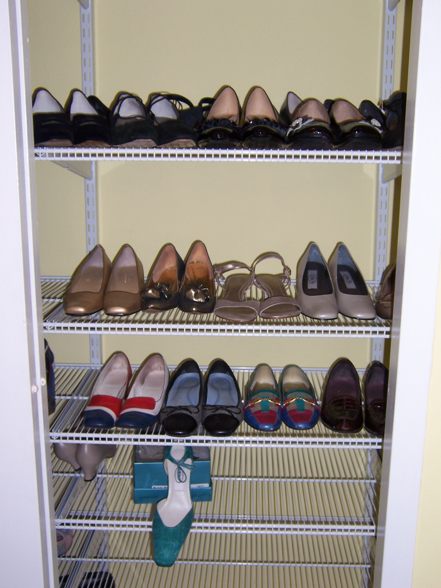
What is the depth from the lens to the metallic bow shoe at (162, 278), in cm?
141.6
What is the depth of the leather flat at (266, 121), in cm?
129.8
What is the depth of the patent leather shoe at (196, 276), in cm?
141.7
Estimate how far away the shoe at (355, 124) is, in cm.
131.3
